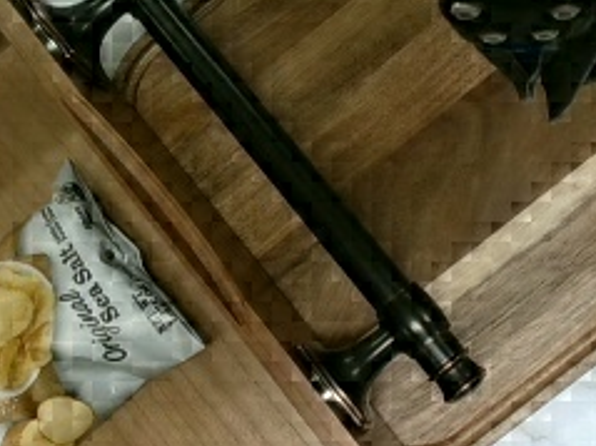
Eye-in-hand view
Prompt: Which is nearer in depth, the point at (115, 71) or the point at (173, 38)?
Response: the point at (173, 38)

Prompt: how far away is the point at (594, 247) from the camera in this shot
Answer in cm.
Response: about 41.4 cm

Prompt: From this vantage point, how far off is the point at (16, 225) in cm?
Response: about 46.1 cm

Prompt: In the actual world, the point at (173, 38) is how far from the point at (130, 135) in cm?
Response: about 5.4 cm

